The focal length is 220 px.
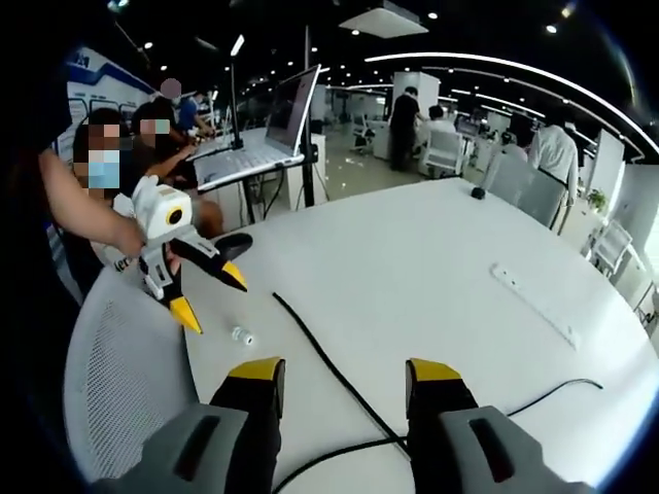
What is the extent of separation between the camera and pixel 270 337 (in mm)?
285

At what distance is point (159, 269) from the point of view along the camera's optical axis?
200 mm

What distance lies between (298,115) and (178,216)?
0.391 meters

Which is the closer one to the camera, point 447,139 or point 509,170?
point 509,170

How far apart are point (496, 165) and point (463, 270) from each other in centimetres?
88.6

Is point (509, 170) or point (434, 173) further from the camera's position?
point (434, 173)

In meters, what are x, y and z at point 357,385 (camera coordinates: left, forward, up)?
(-0.024, 0.234, -0.160)

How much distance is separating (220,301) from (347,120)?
5525mm

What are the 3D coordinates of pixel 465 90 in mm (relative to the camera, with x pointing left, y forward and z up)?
(-3060, 3394, 3975)

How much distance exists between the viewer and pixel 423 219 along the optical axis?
56.3 cm

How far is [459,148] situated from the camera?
2152 millimetres

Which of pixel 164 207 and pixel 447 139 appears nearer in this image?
pixel 164 207

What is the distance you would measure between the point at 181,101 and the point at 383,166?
135.11 inches

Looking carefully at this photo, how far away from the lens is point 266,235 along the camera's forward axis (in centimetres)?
48.7

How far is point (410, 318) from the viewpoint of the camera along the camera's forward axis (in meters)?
0.315

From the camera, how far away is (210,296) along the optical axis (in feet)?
1.098

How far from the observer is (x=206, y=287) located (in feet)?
1.154

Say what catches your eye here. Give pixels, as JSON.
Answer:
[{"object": "cable", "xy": [330, 366]}]
